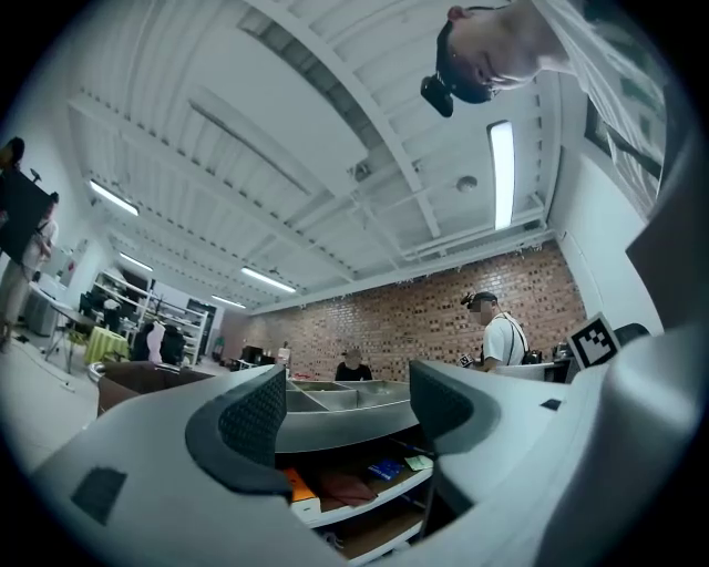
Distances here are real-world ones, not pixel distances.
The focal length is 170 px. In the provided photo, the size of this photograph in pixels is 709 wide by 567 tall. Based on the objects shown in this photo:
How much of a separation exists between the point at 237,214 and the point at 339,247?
174.2 cm

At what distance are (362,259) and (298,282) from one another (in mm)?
2012

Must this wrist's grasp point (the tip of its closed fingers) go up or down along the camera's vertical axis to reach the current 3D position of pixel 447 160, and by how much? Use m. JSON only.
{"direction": "up", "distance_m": 1.329}

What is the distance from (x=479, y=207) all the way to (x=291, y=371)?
486.0cm

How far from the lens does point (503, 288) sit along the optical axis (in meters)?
1.822

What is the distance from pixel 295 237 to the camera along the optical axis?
2.493 m

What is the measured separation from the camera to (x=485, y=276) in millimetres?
2029

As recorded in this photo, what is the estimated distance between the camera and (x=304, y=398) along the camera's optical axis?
43.0 cm

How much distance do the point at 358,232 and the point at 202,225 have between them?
110.23 inches

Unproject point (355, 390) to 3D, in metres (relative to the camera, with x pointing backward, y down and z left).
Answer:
(-0.550, 0.398, -0.005)

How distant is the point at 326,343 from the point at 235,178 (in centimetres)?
323.2

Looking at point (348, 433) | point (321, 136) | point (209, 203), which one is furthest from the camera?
point (209, 203)

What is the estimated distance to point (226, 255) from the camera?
3.090 m

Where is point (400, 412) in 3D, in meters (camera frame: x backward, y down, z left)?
(-0.369, 0.348, -0.124)

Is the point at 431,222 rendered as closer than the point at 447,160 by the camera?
No

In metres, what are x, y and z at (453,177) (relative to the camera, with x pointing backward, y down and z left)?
(-1.540, -1.178, -1.126)

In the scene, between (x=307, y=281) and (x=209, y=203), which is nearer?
(x=209, y=203)

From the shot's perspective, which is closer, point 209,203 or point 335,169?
point 335,169

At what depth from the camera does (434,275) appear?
252.8 centimetres

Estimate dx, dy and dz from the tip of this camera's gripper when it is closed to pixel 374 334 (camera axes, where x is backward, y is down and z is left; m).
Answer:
(-2.637, 0.848, -0.354)

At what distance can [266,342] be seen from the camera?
4.824 m

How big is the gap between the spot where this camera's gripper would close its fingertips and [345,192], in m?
1.654

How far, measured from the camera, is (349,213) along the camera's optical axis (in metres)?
1.709

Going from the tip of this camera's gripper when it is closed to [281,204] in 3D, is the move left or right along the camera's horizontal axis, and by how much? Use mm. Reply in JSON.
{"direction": "left", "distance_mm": 971}

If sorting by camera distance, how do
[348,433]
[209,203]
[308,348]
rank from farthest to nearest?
[308,348], [209,203], [348,433]

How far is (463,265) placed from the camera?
2.299 meters

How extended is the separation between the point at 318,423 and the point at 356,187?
165.1 cm
